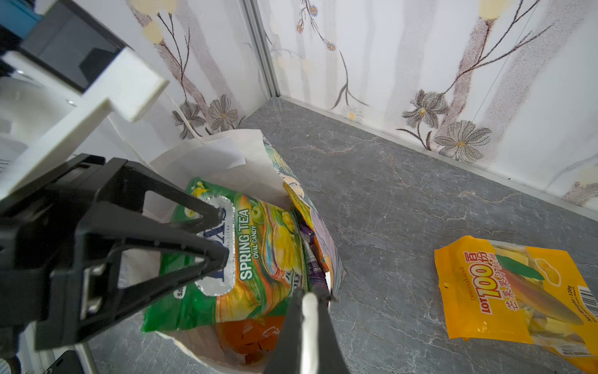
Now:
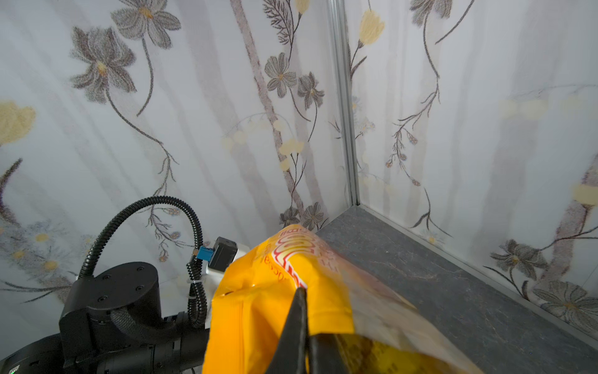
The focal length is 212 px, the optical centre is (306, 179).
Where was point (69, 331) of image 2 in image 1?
moved
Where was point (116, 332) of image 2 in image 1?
moved
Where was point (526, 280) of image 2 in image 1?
[430, 130]
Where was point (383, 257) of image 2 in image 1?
[303, 141]
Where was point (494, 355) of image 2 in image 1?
[399, 199]
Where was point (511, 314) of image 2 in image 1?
[415, 164]
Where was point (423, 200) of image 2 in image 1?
[340, 69]
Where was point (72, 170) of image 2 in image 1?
out of view
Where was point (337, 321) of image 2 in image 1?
moved
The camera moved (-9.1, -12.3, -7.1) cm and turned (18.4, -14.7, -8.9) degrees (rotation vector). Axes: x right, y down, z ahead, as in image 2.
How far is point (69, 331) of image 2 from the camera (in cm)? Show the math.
In image 1: it moved, so can't triangulate
Depth by eye ≈ 18.9 cm
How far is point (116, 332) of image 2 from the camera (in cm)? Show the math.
In image 1: it moved, so can't triangulate
Depth by eye ≈ 20.6 cm
